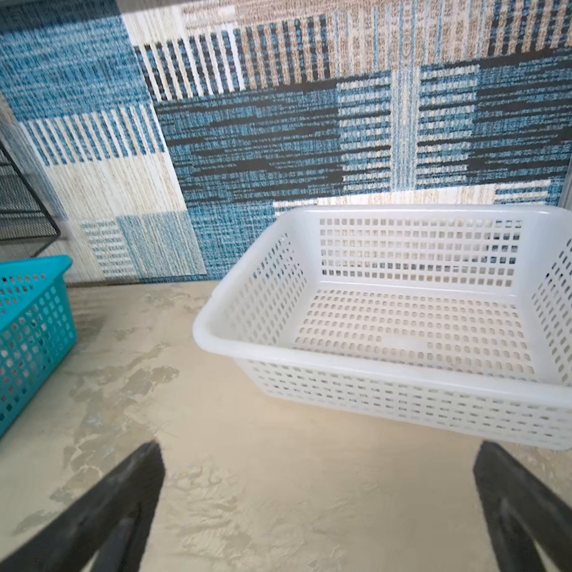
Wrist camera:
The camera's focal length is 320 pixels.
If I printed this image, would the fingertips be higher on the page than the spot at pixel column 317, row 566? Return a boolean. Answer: true
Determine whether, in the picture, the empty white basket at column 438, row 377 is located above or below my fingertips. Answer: above
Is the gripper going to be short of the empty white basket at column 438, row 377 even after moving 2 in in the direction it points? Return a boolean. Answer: true
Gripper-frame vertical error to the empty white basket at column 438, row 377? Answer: down: 2.2 in
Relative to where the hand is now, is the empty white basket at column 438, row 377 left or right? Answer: right
